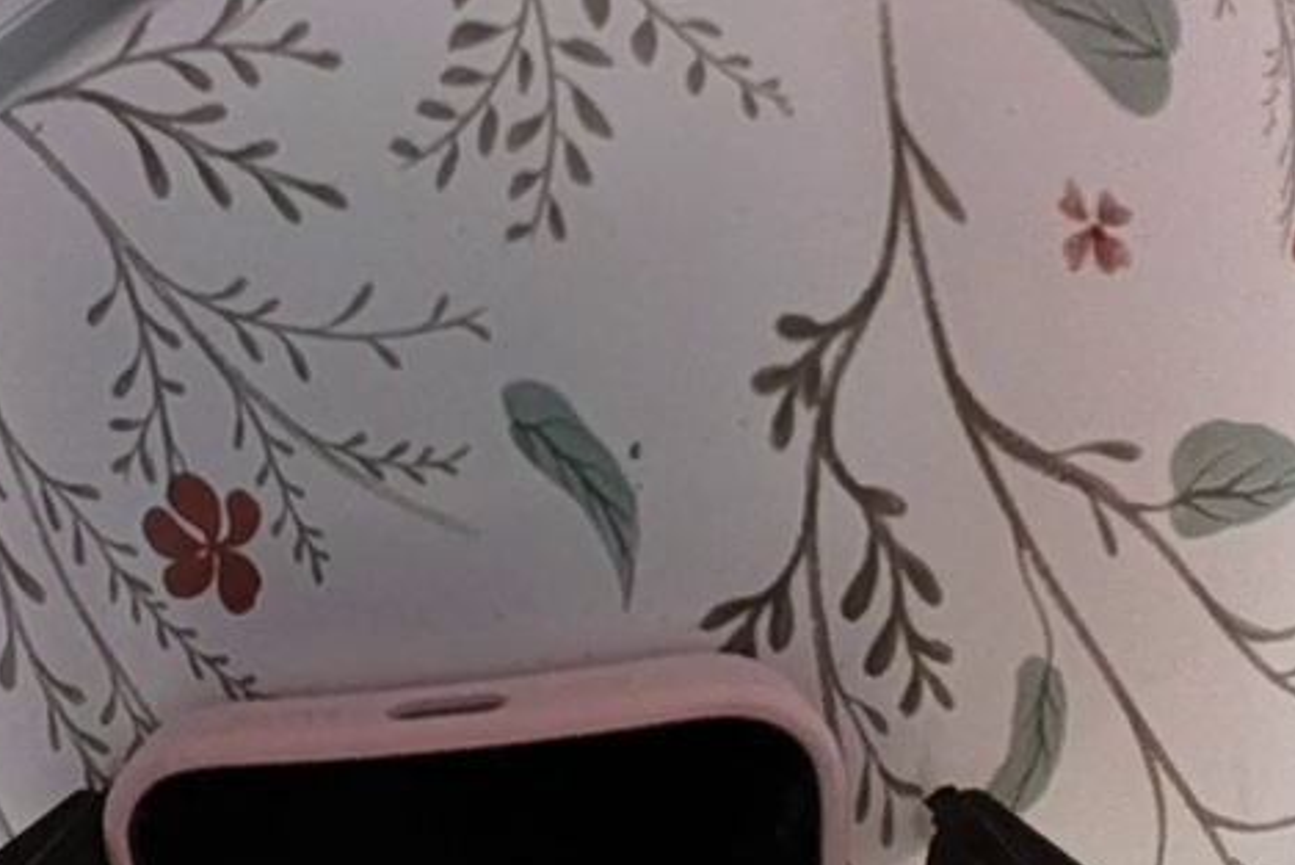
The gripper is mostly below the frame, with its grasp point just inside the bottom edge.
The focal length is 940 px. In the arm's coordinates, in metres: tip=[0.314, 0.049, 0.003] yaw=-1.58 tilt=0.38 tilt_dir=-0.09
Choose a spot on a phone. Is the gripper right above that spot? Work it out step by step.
Phone: pixel (592, 860)
Spot straight below the gripper: (528, 857)
Error right in the picture: about 0.006 m
Error up in the picture: about 0.006 m
Picture right, in the arm's axes = (cos(yaw), sin(yaw)) = (cos(-1.58), sin(-1.58)) = (-0.009, -1.000)
Picture up, in the arm's axes = (-sin(yaw), cos(yaw)) = (1.000, -0.009)
Move = error right * picture right + error up * picture up = 0.006 * (-0.009, -1.000) + 0.006 * (1.000, -0.009) = (0.006, -0.006) m
Goal = tip + move = (0.314, 0.049) + (0.006, -0.006) = (0.320, 0.043) m
Distance to move = sqrt(0.006^2 + (-0.006)^2) = 0.008 m
Lined up (within 0.02 m)? 0.008 < 0.02, so yes
